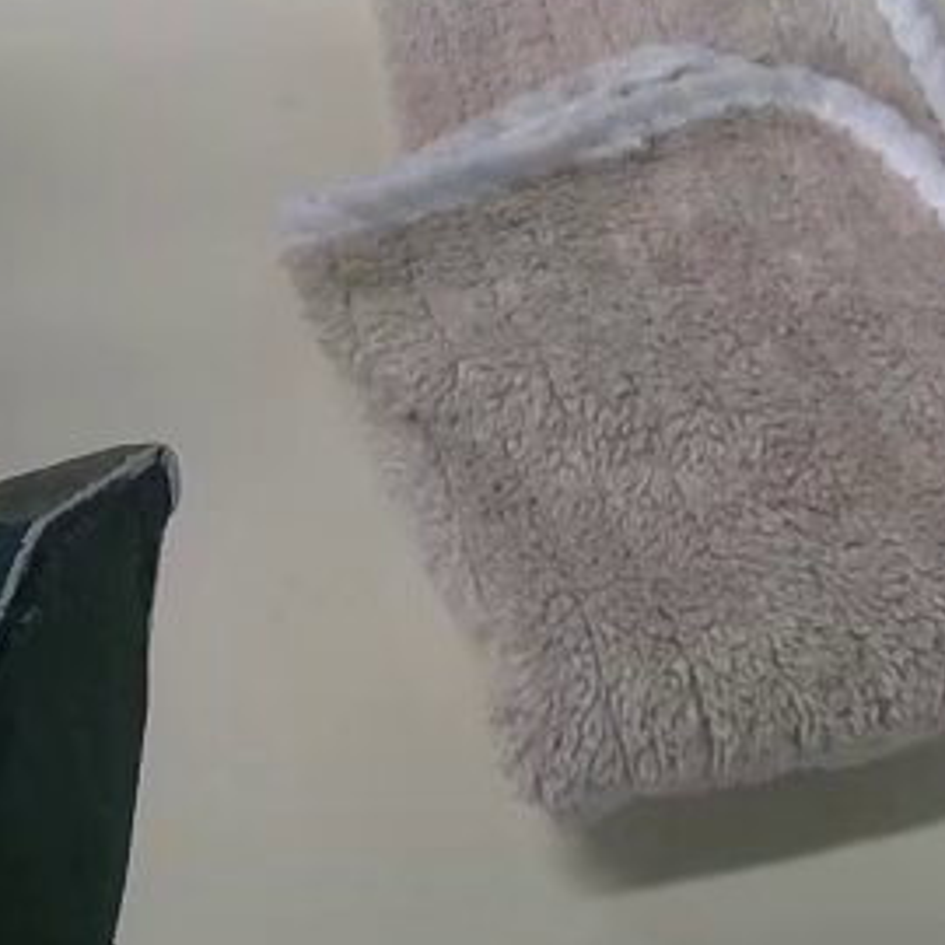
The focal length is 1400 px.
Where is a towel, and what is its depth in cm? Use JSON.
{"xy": [687, 309], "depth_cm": 25.2}
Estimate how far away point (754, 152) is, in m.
0.273
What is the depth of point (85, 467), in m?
0.097
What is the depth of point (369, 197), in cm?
26.9
